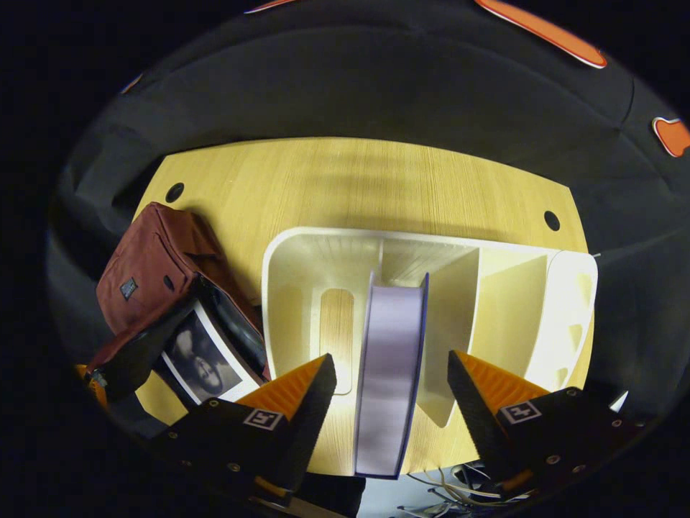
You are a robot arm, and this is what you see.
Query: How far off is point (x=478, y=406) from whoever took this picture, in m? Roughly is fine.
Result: 0.07 meters
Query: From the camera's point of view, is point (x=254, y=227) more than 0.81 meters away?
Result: no
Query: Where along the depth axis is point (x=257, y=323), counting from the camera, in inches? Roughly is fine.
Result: 11 inches
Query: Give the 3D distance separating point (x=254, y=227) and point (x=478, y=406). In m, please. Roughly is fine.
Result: 0.39 meters
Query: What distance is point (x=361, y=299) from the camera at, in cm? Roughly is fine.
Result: 33 centimeters
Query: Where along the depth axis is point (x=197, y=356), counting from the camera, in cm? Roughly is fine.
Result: 26 centimeters
